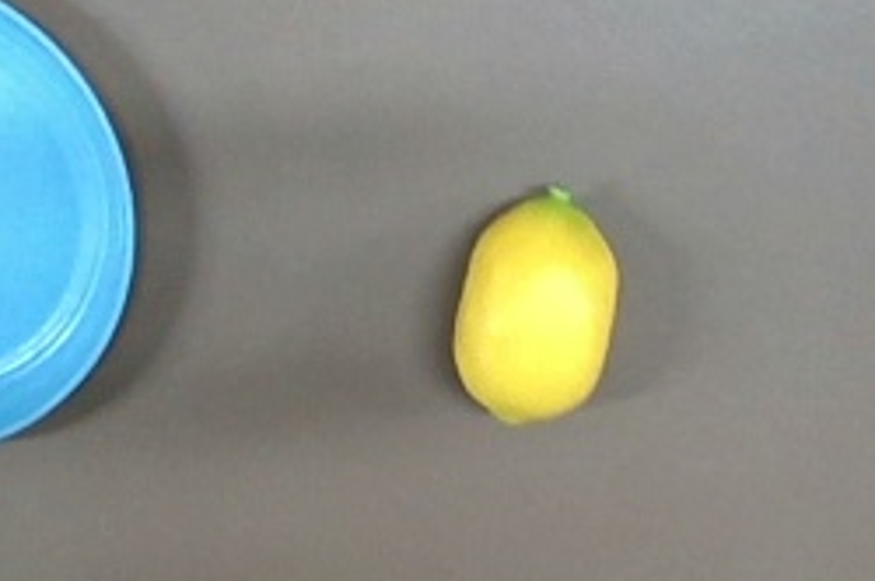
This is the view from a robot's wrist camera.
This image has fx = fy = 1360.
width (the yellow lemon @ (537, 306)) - 54 millimetres.
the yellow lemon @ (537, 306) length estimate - 85 millimetres.
